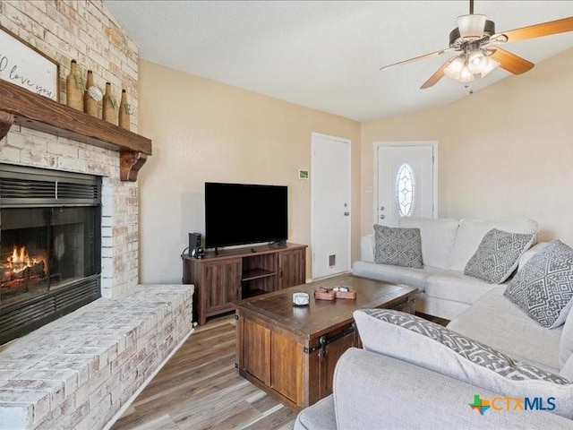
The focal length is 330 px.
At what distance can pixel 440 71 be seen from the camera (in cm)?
251

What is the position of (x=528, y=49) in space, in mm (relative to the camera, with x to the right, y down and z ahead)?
(2403, -1639, 3320)

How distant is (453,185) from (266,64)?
3.09 meters

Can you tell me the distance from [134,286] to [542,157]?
439 centimetres

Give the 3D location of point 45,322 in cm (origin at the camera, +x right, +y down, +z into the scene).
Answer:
(-142, 63, 196)

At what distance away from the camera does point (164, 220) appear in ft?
10.3

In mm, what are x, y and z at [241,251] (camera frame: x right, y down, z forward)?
(-470, 377, 3475)

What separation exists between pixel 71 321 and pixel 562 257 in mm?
2945

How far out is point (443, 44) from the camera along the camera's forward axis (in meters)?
2.95

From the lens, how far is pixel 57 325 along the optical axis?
6.37 feet

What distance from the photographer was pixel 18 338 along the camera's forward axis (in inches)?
69.7

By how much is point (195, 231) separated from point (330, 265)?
7.27 ft

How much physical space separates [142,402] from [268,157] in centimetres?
286

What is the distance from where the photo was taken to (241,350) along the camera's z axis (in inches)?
83.7

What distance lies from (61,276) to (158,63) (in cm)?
202

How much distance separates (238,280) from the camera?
3.24m

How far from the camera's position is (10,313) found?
1750 millimetres

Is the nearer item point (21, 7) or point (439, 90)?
point (21, 7)

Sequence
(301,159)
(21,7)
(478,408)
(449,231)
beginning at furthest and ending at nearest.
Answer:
(301,159) > (449,231) > (21,7) > (478,408)

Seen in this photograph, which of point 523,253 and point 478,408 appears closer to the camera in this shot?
point 478,408

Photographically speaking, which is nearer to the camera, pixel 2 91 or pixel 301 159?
pixel 2 91

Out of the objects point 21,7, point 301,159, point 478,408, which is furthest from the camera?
point 301,159

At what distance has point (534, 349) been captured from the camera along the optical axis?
1.62 metres
